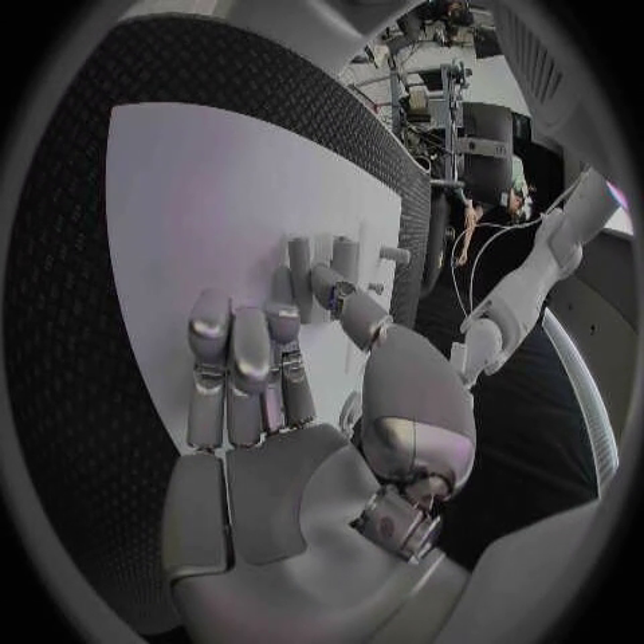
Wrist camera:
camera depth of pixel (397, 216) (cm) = 29.1
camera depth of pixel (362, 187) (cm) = 19.2
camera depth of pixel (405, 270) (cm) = 39.9
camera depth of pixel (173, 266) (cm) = 8.0
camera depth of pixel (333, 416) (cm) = 27.4
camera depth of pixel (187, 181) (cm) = 7.3
